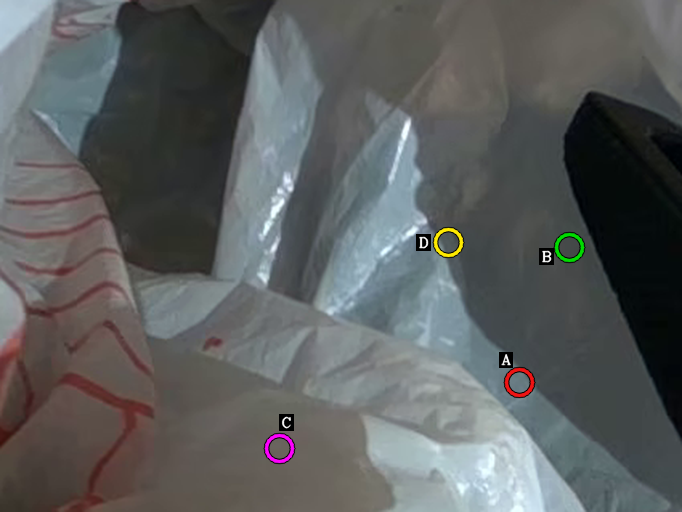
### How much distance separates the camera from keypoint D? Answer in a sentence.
Relative to the camera, keypoint D sits at a depth of 252 millimetres.

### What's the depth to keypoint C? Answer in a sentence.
From the viewpoint of this photo, keypoint C is 171 millimetres away.

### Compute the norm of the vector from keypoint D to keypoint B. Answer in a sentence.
The distance from keypoint D to keypoint B is 25 millimetres.

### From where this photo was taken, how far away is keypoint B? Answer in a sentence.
The depth of keypoint B is 246 millimetres.

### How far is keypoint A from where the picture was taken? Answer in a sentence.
Relative to the camera, keypoint A sits at a depth of 246 millimetres.

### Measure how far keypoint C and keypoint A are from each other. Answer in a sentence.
Measured point to point, keypoint C and keypoint A are 88 millimetres apart.

